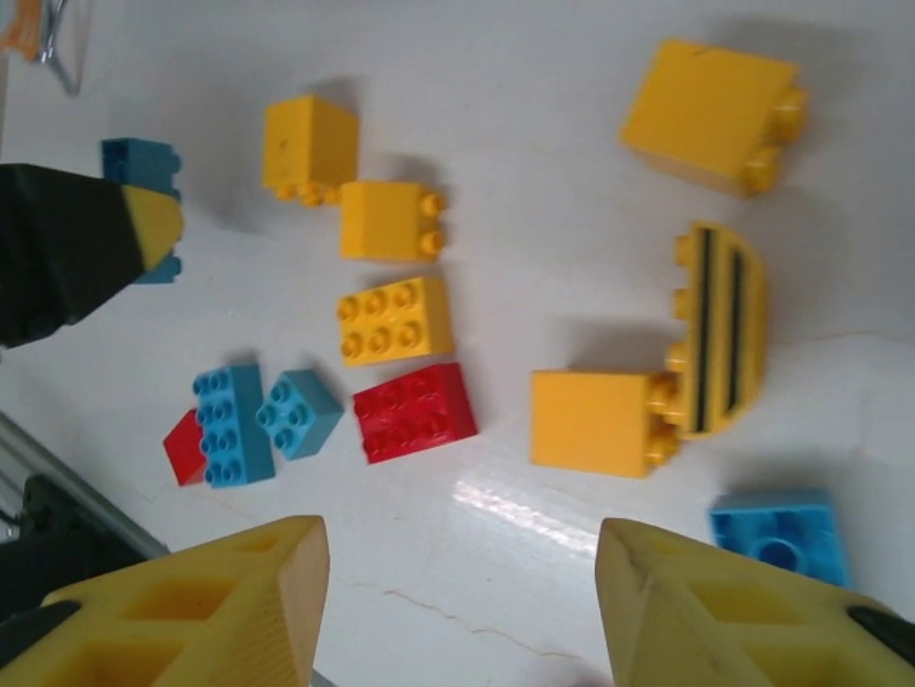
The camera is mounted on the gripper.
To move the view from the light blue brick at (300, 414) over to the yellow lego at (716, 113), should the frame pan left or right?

right

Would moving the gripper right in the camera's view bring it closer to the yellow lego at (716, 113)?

yes

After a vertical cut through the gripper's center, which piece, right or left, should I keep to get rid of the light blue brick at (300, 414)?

right

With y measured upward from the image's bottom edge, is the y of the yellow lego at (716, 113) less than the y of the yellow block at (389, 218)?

no

